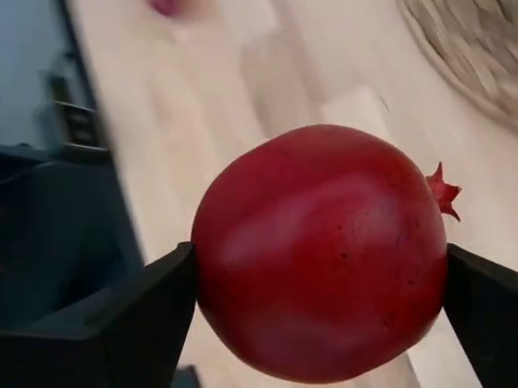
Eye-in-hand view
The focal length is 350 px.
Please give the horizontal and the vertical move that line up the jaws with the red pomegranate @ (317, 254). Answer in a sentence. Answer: For a straight-on approach to the red pomegranate @ (317, 254), shift the end effector 0.4 cm left and 1.5 cm up.
